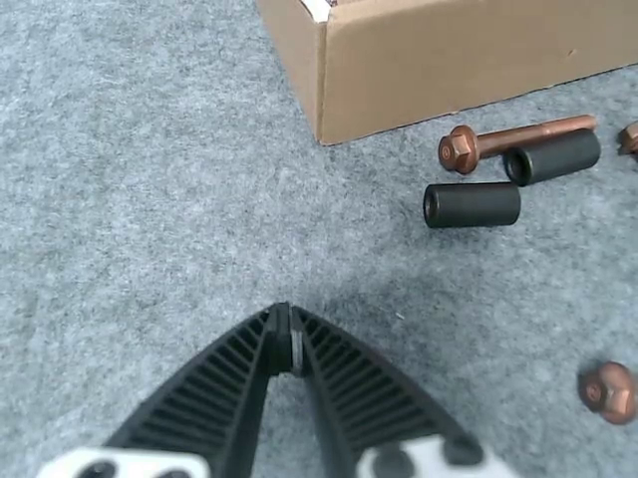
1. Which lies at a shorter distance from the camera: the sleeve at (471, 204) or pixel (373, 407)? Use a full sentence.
Between the sleeve at (471, 204) and pixel (373, 407), the one closer to the camera is pixel (373, 407).
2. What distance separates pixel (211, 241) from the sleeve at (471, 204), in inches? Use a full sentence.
In the real scene, pixel (211, 241) and the sleeve at (471, 204) are separated by 4.1 in, point to point.
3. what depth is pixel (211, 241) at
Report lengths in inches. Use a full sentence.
Pixel (211, 241) lies at roughly 7.2 in from the camera.
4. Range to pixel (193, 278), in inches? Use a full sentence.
Pixel (193, 278) sits 7.0 in from the camera.
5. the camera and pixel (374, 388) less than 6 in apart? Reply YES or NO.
YES
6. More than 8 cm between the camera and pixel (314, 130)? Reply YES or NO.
YES
